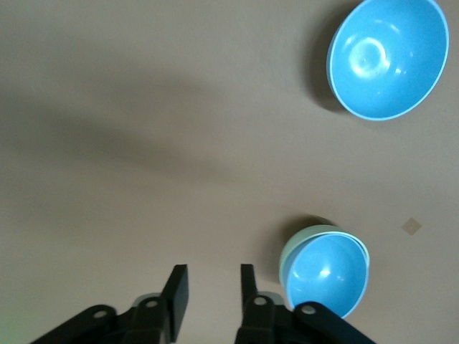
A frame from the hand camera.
Which vertical adjustment, up or down in the camera picture, aims the jaws straight at the blue bowl at (388, 51)? Answer in a sentence.

The gripper should go up.

Lateral offset, tool tip to the blue bowl at (388, 51)? Tell me briefly.

About 0.205 m right, I think.

How far must you still advance to be level with the blue bowl at (388, 51)? Tell me briefly.

Roughly 0.198 m ahead of the tips.

